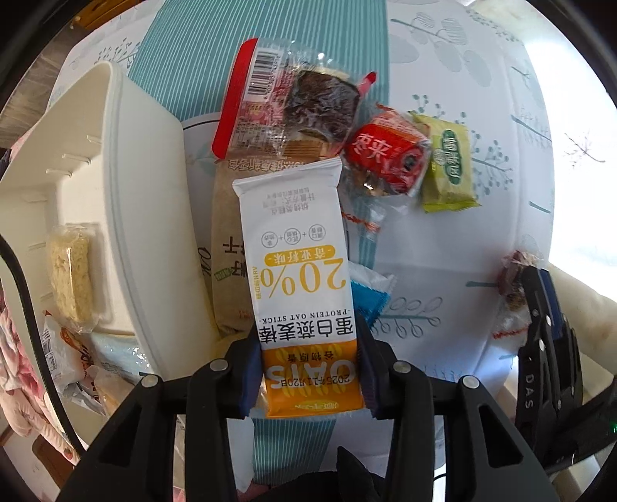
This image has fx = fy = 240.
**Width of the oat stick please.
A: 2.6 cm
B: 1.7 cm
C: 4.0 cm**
C

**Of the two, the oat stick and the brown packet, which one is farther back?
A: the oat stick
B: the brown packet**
B

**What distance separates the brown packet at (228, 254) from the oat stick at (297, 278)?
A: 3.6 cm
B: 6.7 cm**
B

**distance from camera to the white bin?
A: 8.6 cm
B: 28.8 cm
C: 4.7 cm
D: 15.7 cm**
A

